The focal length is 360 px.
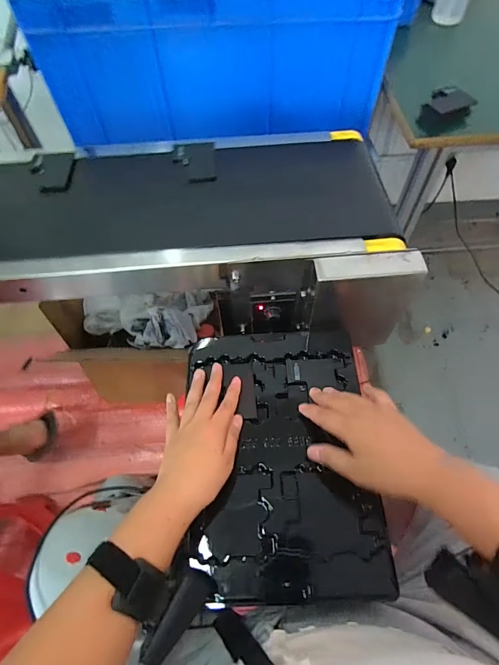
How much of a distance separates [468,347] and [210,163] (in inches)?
42.13

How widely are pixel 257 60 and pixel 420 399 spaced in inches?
40.33

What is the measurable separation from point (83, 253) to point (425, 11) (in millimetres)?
956

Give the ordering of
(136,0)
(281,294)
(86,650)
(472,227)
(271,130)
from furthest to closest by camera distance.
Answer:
(472,227) > (271,130) > (136,0) > (281,294) > (86,650)

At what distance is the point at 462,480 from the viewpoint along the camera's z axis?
298mm

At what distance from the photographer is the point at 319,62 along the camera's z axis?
59.0cm

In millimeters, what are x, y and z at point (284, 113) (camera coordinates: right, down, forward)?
(63, -401, 659)

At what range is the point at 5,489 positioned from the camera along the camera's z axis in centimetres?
108.2

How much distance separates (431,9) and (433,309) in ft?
2.837

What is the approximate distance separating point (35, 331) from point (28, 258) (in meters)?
0.657

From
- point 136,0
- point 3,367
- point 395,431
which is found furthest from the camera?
point 3,367

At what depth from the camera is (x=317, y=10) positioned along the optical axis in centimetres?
53.5

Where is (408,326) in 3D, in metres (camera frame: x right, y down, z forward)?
(0.568, -0.020, 1.294)

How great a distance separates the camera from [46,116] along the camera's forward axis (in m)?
0.838

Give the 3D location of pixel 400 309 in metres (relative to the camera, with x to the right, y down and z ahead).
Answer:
(0.547, -0.083, 1.311)

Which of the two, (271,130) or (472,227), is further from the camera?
(472,227)

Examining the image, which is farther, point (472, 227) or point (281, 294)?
point (472, 227)

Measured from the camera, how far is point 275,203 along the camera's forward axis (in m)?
0.913

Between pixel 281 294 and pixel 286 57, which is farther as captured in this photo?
pixel 286 57

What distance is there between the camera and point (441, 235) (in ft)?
4.868

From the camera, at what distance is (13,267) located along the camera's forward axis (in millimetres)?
719

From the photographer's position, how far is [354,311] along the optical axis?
1259mm

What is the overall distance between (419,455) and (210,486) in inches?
7.72
